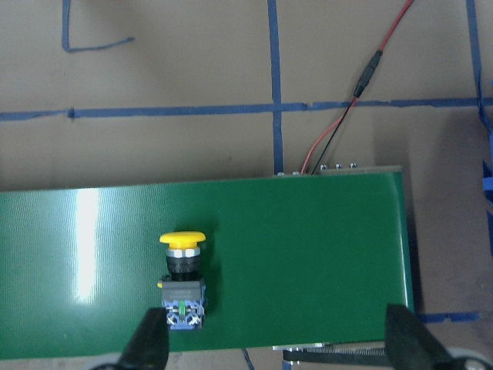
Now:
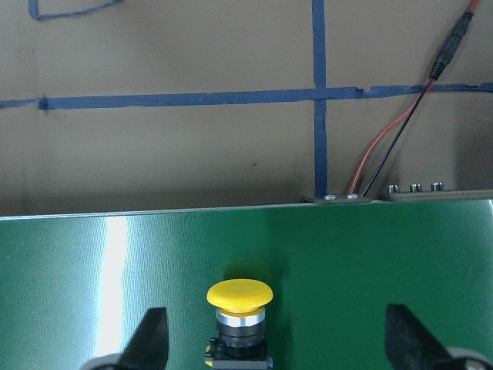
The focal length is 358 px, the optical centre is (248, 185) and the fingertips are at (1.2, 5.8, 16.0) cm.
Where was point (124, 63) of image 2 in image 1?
[133, 84]
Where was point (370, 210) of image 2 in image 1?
[296, 181]
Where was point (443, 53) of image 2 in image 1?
[362, 79]
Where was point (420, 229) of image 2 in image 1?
[336, 194]
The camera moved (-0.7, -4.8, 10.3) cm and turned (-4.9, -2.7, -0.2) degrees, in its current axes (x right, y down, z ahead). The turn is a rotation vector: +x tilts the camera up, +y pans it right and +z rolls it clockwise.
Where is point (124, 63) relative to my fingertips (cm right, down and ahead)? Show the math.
In image 1: (133, 84)
Lens distortion: small
Corrected for the turn = (133, 84) rotated by (4.9, 2.7, 0.2) degrees = (149, 51)
Parallax in x = 149 - 124 = 25 px
Pixels from centre = 149 - 248 = -99 px
Depth = (focal length × move right - pixels from centre × move ahead) / parallax = (358 × (-0.7) - (-99) × 10.3) / 25 = (-250.6 - (-1019.7)) / 25 = 769.1 / 25 = 30.8 cm
Right of the camera = (x - centre x) × depth / focal length = (124 - 248) × 30.8 / 358 = -10.7 cm
Down from the camera = (y - centre y) × depth / focal length = (63 - 185) × 30.8 / 358 = -10.5 cm
From the fingertips = (right, down, depth) - fingertips = (-10.7, -10.5, 30.8) - (1.2, 5.8, 16.0) = (-11.9, -16.3, 14.8) cm
Between the fingers? no
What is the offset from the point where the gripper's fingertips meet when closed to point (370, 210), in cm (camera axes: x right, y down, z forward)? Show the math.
In image 1: (296, 181)
Lens distortion: small
Corrected for the turn = (296, 181) rotated by (4.9, 2.7, 0.2) degrees = (314, 150)
Parallax in y = 150 - 210 = -60 px
Pixels from centre = 150 - 185 = -35 px
Depth = (focal length × move down - pixels from centre × move ahead) / parallax = (358 × (-4.8) - (-35) × 10.3) / (-60) = (-1718.4 - (-360.5)) / (-60) = -1357.9 / (-60) = 22.6 cm
Right of the camera = (x - centre x) × depth / focal length = (370 - 248) × 22.6 / 358 = 7.7 cm
Down from the camera = (y - centre y) × depth / focal length = (210 - 185) × 22.6 / 358 = 1.6 cm
From the fingertips = (right, down, depth) - fingertips = (7.7, 1.6, 22.6) - (1.2, 5.8, 16.0) = (6.5, -4.2, 6.6) cm
Between the fingers? no
